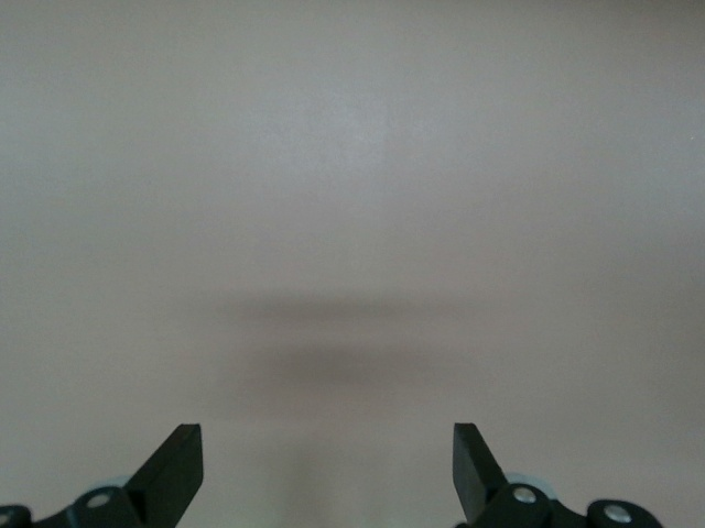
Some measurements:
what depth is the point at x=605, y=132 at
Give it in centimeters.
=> Estimated at 56.5 cm.
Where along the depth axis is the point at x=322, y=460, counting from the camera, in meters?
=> The depth is 0.649 m.
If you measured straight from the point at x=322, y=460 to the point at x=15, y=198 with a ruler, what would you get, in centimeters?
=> I'd say 57.2 cm.
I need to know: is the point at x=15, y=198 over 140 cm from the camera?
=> no
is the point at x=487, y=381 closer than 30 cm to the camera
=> no
